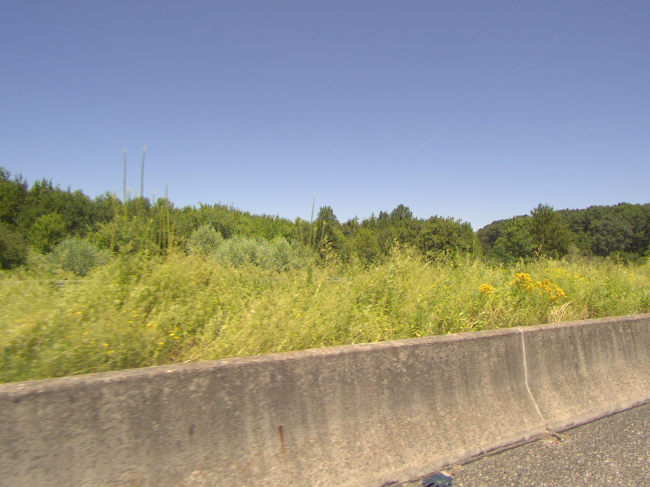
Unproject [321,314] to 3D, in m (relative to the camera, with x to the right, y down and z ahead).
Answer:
(-0.03, 0.54, 3.27)

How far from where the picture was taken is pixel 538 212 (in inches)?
2718

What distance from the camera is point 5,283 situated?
380 centimetres

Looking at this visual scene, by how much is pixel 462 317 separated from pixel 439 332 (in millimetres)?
264

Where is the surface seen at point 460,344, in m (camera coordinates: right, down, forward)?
(1.08, 0.77, 3.29)

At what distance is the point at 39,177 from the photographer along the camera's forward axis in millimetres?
53690

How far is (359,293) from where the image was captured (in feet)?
14.9

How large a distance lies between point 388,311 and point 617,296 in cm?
329

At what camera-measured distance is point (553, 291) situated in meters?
4.43

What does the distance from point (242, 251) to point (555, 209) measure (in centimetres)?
6096

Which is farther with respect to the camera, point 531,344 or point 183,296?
point 531,344

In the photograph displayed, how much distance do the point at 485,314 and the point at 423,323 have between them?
65cm

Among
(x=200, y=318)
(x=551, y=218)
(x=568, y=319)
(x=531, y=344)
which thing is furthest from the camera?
(x=551, y=218)

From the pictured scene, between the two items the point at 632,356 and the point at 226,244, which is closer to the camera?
the point at 632,356

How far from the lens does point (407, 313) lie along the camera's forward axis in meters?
3.99

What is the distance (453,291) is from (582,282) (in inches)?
105

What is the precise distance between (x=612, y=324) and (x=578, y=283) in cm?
108

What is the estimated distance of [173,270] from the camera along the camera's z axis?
11.2 feet

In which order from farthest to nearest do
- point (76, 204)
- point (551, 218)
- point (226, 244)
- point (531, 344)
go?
point (551, 218) > point (76, 204) > point (226, 244) > point (531, 344)

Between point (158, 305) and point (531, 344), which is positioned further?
point (531, 344)

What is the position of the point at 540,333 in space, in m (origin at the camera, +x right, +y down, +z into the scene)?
(1.99, 0.80, 3.80)

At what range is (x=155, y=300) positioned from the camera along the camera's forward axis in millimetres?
3289

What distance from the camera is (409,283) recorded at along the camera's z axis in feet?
14.4
